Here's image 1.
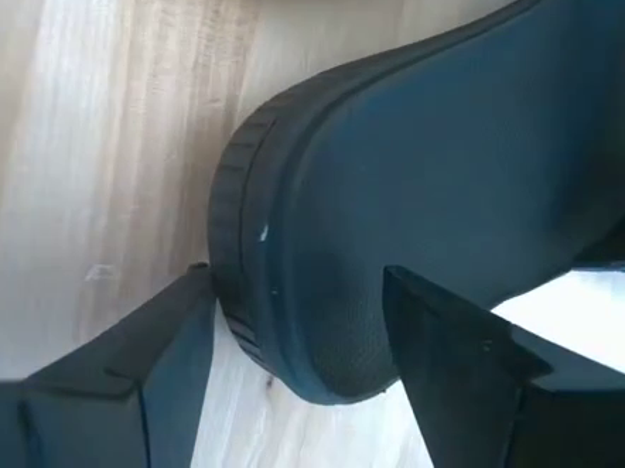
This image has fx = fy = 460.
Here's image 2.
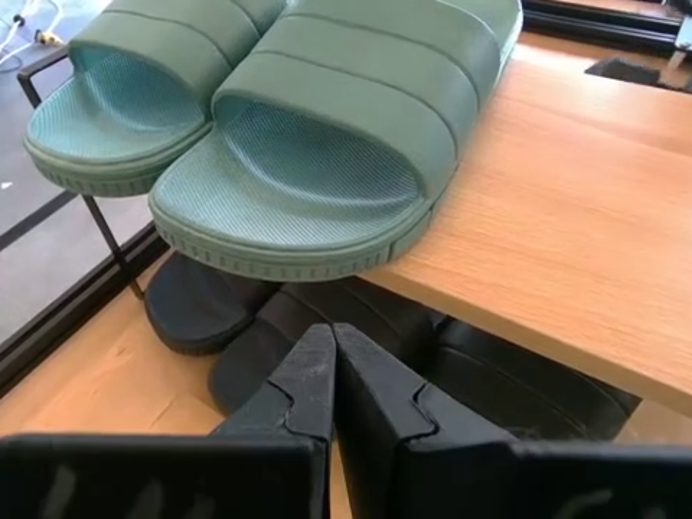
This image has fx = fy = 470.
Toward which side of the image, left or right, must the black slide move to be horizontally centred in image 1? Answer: left
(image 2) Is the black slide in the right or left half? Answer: left
